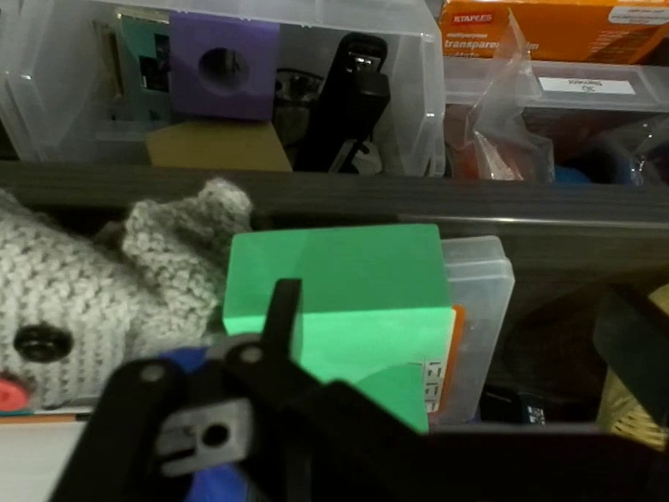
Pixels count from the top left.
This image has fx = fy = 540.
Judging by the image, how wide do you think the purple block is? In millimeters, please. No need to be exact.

74

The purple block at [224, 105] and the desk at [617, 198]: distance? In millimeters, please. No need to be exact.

287

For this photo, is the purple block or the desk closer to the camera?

desk

